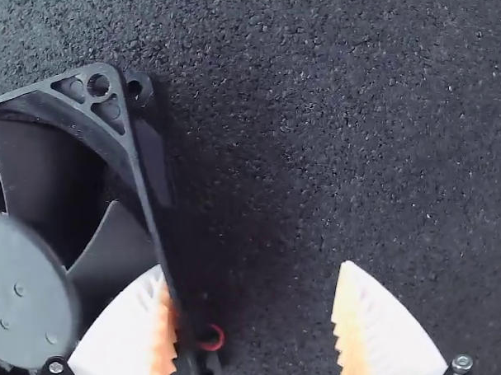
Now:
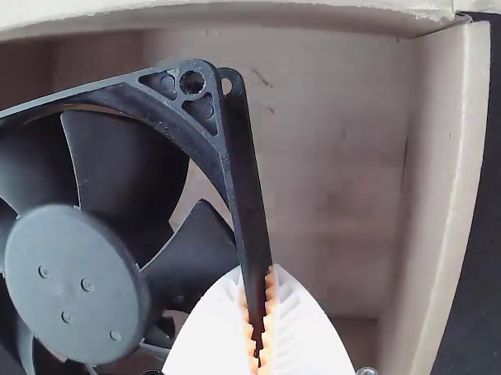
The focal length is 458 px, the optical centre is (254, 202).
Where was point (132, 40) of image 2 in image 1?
out of view
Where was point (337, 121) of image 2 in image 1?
out of view
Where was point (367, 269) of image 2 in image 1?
out of view
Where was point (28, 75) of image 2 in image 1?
out of view
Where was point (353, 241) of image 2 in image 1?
out of view
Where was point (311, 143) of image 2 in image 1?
out of view
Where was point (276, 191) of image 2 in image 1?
out of view
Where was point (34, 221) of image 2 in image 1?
out of view
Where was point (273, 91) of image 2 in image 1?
out of view
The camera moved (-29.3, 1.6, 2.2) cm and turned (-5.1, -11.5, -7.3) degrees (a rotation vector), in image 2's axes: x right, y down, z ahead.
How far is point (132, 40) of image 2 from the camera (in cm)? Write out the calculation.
Match in image 1: out of view, so can't triangulate
Depth by eye: about 18.0 cm
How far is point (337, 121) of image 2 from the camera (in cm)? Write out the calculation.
Match in image 1: out of view, so can't triangulate
Depth by eye: about 16.9 cm
